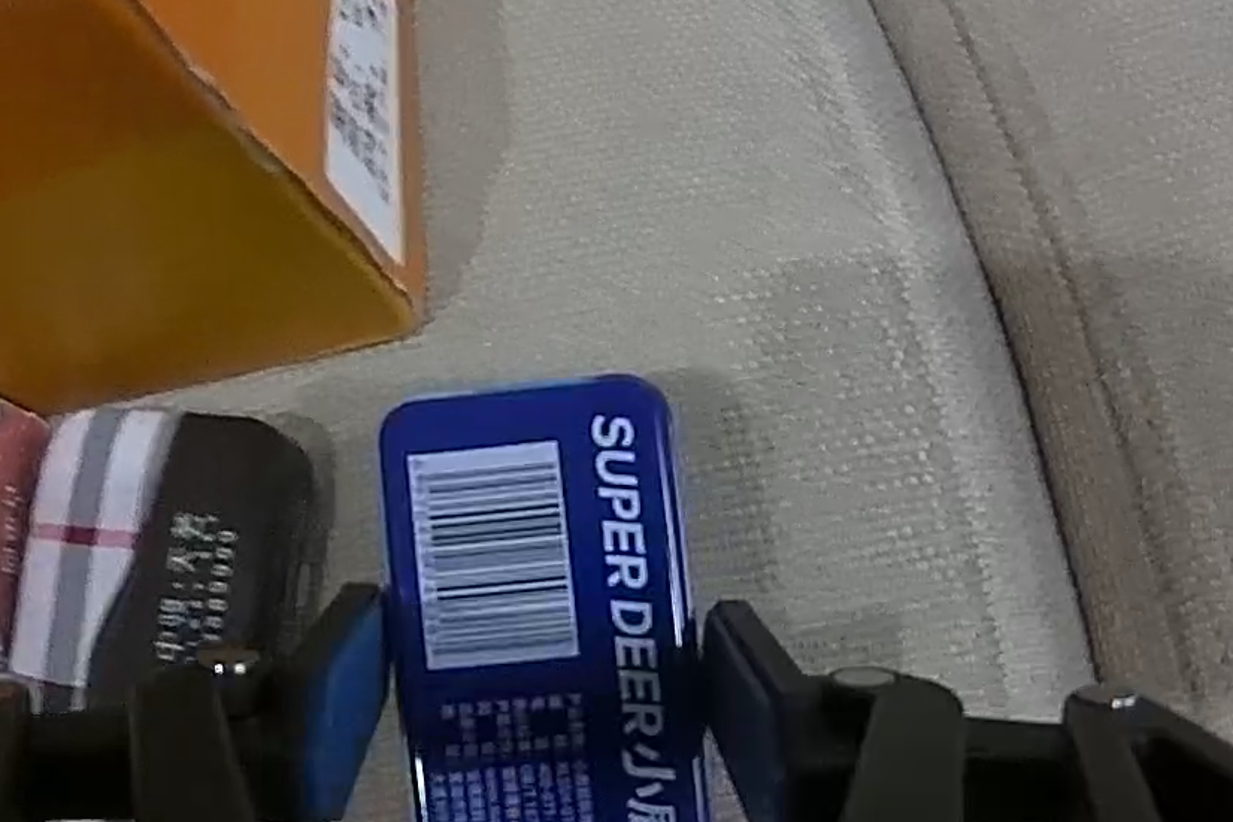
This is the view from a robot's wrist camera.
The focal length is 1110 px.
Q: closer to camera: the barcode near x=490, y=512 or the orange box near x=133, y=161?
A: the barcode
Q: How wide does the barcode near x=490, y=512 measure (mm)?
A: 18 mm
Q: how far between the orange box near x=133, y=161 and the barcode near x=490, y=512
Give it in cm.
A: 7 cm
